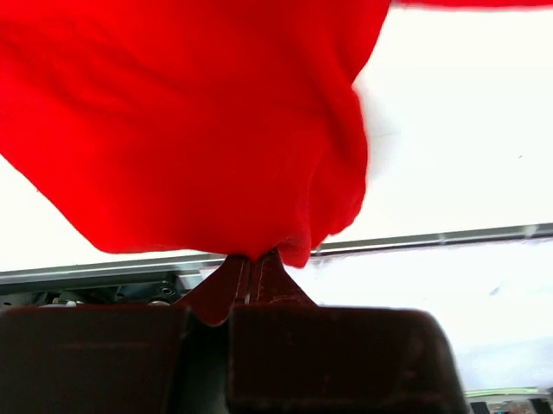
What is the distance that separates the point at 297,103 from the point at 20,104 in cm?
13.0

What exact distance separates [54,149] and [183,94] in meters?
0.073

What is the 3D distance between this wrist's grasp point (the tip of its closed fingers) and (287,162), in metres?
0.052

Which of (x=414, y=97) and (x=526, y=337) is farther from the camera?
(x=526, y=337)

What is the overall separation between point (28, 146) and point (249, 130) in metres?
0.110

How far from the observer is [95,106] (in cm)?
16.1

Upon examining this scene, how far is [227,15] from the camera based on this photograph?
0.445ft

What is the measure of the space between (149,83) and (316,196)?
0.105 metres

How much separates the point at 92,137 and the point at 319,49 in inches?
4.59

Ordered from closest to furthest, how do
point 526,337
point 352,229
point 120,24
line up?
point 120,24
point 352,229
point 526,337

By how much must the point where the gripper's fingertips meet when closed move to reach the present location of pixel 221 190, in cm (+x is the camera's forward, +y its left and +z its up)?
(3.3, 2.1, 2.8)

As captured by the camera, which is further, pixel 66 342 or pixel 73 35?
pixel 73 35

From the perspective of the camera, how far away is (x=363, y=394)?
30 millimetres

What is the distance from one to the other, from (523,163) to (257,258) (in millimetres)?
188

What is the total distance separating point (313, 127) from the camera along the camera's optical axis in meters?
0.172

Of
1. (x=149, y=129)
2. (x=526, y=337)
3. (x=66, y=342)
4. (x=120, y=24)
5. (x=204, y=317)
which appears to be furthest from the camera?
(x=526, y=337)

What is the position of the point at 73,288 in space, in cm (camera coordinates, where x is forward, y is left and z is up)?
(28.0, 16.3, -6.5)

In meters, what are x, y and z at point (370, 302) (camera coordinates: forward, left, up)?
(0.316, -0.094, -0.086)

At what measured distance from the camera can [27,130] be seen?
0.534ft

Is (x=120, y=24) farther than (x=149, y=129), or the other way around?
(x=149, y=129)

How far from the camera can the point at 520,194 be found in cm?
22.6

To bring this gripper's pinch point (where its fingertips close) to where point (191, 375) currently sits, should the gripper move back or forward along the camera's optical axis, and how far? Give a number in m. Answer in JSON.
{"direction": "back", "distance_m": 0.103}

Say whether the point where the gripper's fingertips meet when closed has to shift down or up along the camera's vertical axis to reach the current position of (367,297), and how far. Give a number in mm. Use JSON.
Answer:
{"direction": "down", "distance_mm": 64}

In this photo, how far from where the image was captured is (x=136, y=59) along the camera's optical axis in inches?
5.82

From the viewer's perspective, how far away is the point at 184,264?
27.1 cm

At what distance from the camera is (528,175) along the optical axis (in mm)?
214

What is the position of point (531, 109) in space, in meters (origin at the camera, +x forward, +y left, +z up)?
(0.180, -0.141, 0.054)
